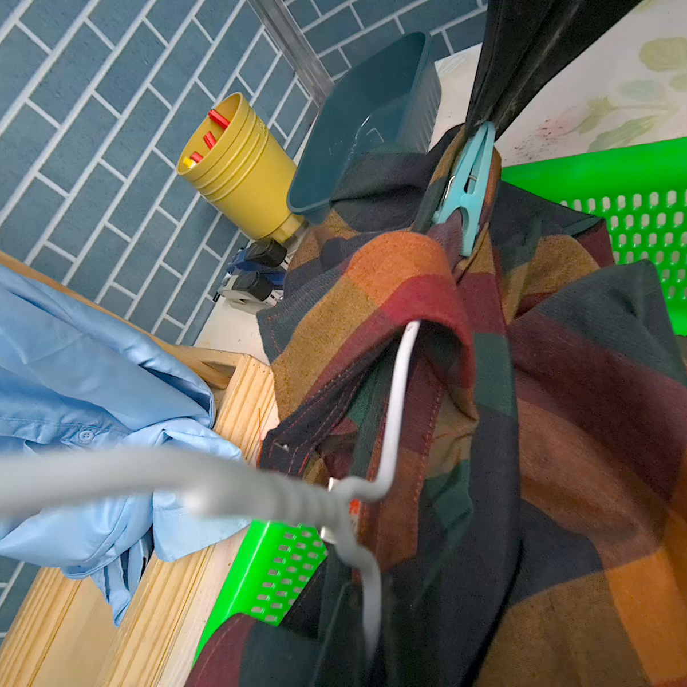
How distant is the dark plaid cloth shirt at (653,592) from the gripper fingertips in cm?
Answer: 8.8 centimeters
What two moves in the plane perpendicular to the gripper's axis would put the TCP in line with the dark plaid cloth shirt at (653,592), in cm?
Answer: right: 8.4 centimeters, then down: 2.0 centimeters
